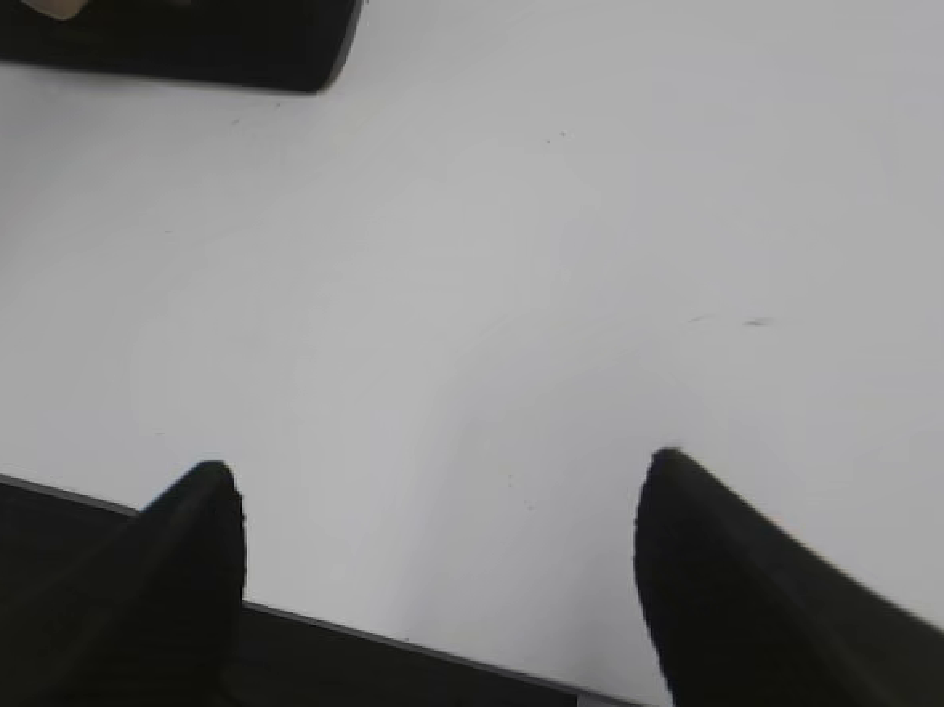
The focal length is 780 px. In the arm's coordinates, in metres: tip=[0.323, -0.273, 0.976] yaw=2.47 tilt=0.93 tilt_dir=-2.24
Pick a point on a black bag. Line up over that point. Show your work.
Black bag: pixel (175, 42)
Going straight down, the gripper lands at: (435, 676)
Offset right in the image ~ -0.137 m
Offset up in the image ~ 0.319 m
Image right, in the arm's axes = (cos(yaw), sin(yaw)) = (cos(2.47), sin(2.47)) = (-0.783, 0.622)
Image up, in the arm's axes = (-sin(yaw), cos(yaw)) = (-0.622, -0.783)
Move = offset right * image right + offset up * image up = -0.137 * (-0.783, 0.622) + 0.319 * (-0.622, -0.783) = (-0.091, -0.335) m
New position = tip + move = (0.323, -0.273) + (-0.091, -0.335) = (0.232, -0.608) m
Length of the move = sqrt((-0.091)**2 + (-0.335)**2) = 0.347 m
Lined up before the move (within 0.02 m)? 0.347 >= 0.02, so no
